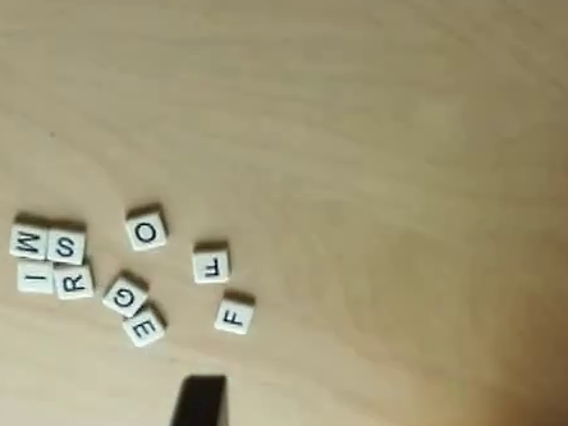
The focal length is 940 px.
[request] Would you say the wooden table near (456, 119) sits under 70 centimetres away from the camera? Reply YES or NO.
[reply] YES
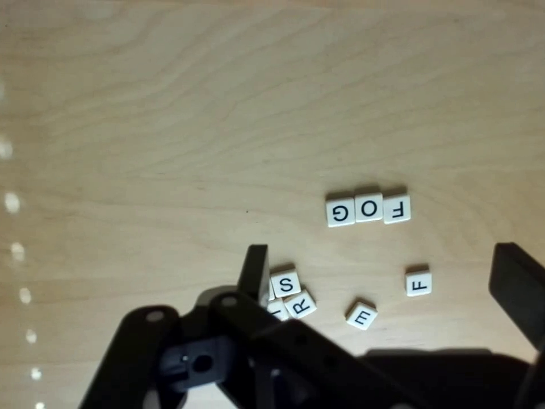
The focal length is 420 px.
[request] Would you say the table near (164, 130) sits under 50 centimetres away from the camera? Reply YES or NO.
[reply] YES
